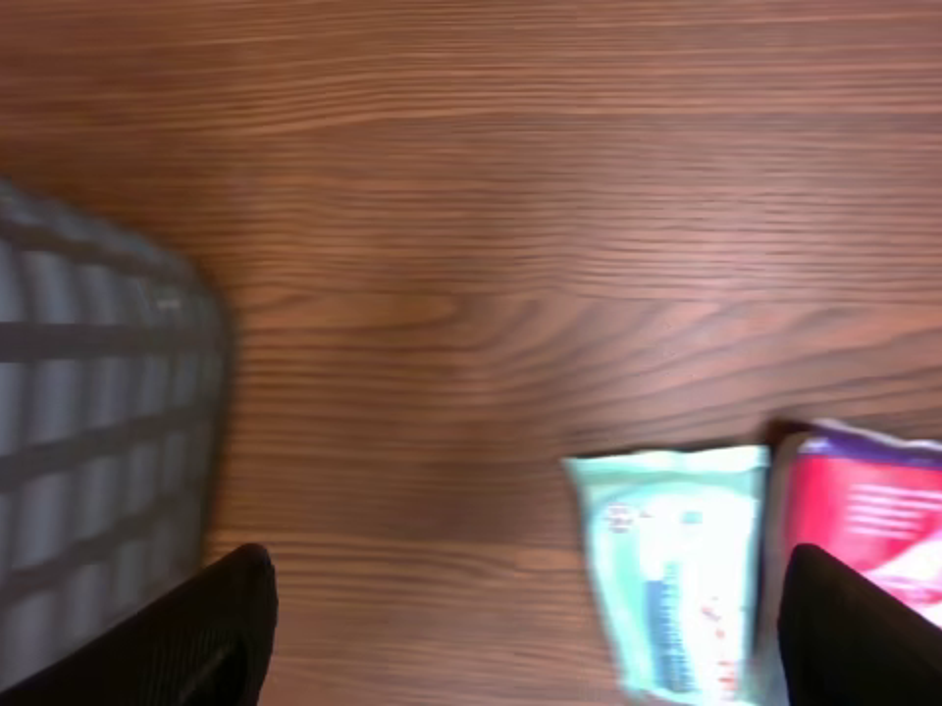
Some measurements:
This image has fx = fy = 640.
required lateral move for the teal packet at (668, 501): Right.
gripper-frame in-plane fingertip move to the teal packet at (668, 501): 6.8 cm to the right, then 11.2 cm down.
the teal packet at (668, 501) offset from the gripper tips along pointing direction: 15.7 cm.
